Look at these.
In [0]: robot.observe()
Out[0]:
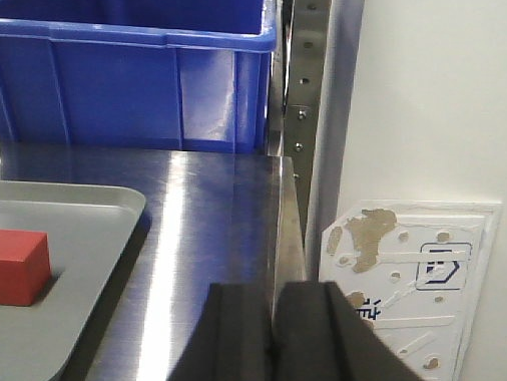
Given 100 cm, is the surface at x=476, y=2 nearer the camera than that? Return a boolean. True
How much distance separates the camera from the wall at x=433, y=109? Approx. 78.5 cm
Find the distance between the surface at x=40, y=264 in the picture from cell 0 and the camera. Approx. 34.6 cm
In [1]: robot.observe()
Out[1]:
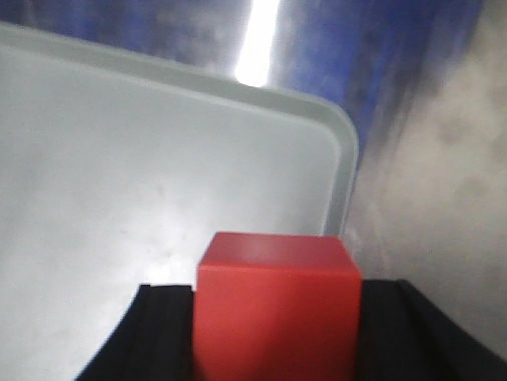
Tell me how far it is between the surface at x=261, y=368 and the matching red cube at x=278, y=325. Approx. 1.0 cm
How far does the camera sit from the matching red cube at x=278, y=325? Approx. 10.4 cm
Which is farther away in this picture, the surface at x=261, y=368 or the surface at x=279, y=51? The surface at x=279, y=51
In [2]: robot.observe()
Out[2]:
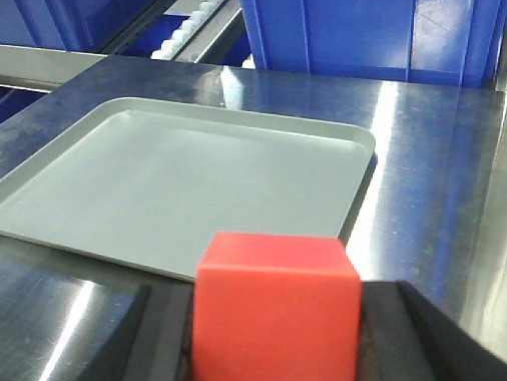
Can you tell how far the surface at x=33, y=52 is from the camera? Approx. 85.6 cm
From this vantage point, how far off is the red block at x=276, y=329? Approx. 10.4 cm
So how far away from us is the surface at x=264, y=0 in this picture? Approx. 64.0 cm
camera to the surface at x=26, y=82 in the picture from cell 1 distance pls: Approx. 33.8 cm
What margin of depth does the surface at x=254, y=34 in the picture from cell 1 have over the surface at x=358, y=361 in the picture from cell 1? Approx. 24.4 cm
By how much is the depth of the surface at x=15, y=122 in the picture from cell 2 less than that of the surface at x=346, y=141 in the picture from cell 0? 18.4 cm
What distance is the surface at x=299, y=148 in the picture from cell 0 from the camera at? Approx. 73.2 cm
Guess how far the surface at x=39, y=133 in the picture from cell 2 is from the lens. Approx. 62.3 cm
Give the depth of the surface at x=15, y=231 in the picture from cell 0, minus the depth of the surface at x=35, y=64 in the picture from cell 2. -52.8 cm
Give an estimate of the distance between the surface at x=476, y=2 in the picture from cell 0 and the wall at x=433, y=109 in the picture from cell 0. Approx. 16.6 cm
